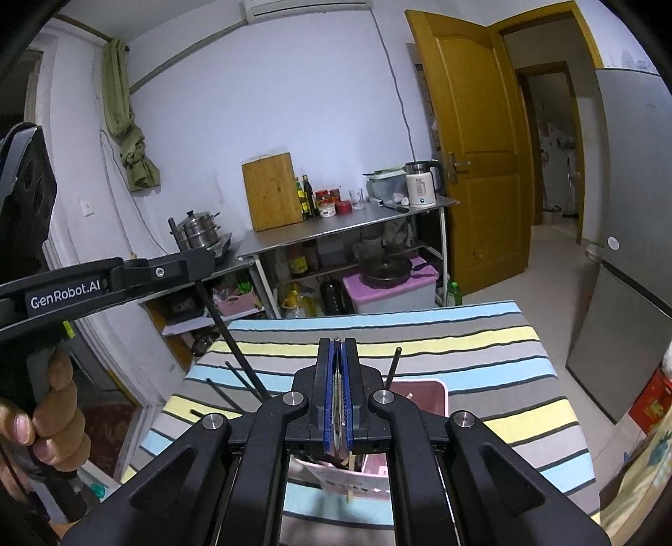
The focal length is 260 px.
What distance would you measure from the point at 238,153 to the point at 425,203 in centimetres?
114.1

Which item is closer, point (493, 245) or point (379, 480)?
point (379, 480)

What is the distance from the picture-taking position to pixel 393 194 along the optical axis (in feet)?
4.687

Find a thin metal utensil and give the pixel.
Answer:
(337, 403)

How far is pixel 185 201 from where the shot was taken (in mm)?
1426

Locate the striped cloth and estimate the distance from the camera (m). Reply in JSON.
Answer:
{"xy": [483, 349], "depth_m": 0.404}

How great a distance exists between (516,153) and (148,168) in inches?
96.94

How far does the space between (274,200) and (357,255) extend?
24.67 inches

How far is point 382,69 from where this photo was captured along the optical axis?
4.133 feet

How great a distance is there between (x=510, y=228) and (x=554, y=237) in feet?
4.466

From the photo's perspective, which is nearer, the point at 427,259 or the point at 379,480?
the point at 379,480

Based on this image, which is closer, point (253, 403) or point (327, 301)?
point (253, 403)

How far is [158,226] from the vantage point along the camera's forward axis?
1437 mm

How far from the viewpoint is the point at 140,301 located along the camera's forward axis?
44.30 inches

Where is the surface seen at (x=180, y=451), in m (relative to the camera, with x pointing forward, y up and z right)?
(0.050, -0.046, -0.042)

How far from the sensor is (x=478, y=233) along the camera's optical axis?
58.53 inches

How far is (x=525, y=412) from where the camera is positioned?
26.2cm

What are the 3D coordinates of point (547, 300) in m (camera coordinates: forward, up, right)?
(1.375, -0.129, 1.517)

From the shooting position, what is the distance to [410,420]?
2.64 inches
